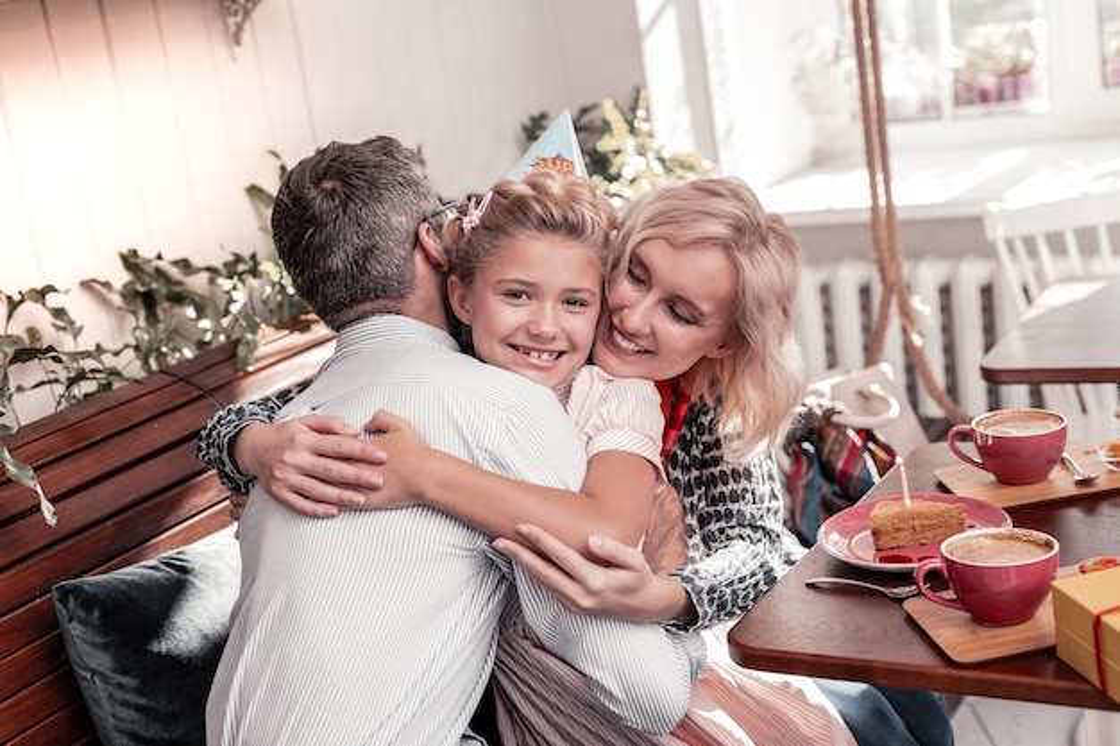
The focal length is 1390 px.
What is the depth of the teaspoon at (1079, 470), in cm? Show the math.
Edge pixels: (1062, 455), (1096, 480)
Actual size across the line of sight ≈ 5.5 cm
Size in pixels = √((1096 − 1062)² + (480 − 455)²) = 42 px
Distance from the camera = focal length × actual size / size in pixels = 1390 × 5.5 / 42 = 182.0 cm
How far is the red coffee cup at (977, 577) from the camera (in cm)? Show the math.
Edge pixels: (914, 577), (1055, 577)
Actual size across the line of sight ≈ 14.3 cm
Size in pixels = 1055 − 914 = 141 px
Distance from the camera = focal length × actual size / size in pixels = 1390 × 14.3 / 141 = 141.0 cm
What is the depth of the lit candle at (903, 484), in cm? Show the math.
Edge pixels: (898, 455), (908, 507)
Actual size across the line of sight ≈ 6.4 cm
Size in pixels = √((908 − 898)² + (507 − 455)²) = 53 px
Distance from the camera = focal length × actual size / size in pixels = 1390 × 6.4 / 53 = 167.8 cm
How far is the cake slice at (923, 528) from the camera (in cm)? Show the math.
Edge pixels: (868, 526), (966, 514)
Actual size across the line of sight ≈ 11.6 cm
Size in pixels = √((966 − 868)² + (526 − 514)²) = 99 px
Distance from the camera = focal length × actual size / size in pixels = 1390 × 11.6 / 99 = 162.9 cm
